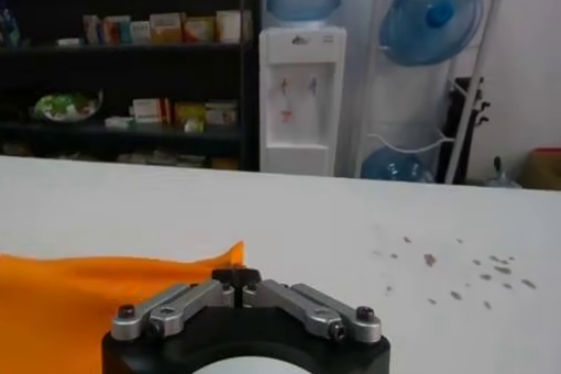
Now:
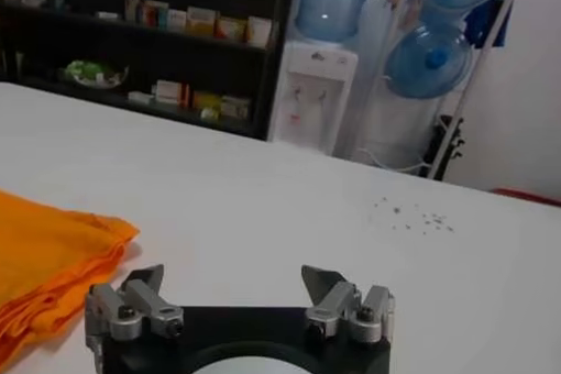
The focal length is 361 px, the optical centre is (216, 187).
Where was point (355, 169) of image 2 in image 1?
[358, 192]
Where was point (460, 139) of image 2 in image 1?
[483, 101]
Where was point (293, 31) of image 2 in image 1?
[268, 17]
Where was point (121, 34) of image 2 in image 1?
[86, 59]
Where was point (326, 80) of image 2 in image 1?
[313, 66]
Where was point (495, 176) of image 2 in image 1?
[533, 135]
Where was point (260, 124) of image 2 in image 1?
[249, 129]
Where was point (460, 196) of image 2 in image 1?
[526, 208]
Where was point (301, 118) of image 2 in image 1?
[294, 113]
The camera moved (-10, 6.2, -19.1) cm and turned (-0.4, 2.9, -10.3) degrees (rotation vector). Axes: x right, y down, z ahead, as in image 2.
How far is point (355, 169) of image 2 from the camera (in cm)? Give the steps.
In image 1: (358, 192)
Lens distortion: small
With the camera's turn undone = (358, 192) rotated by (0.4, -2.9, 10.3) degrees = (334, 213)
Disparity in y = 213 - 169 = 44 px
Pixels from centre = 213 - 187 = 26 px
Depth = (focal length * move down - pixels from centre * move ahead) / disparity = (361 * 6.2 - 26 * (-19.1)) / 44 = (2238.2 - (-496.6)) / 44 = 2734.8 / 44 = 62.2 cm
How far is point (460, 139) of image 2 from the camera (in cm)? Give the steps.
In image 1: (483, 101)
Lens distortion: small
With the camera's turn undone = (483, 101) rotated by (0.4, -2.9, 10.3) degrees = (467, 147)
Disparity in y = 147 - 139 = 8 px, too small to triangulate
Depth by eye: about 164.1 cm
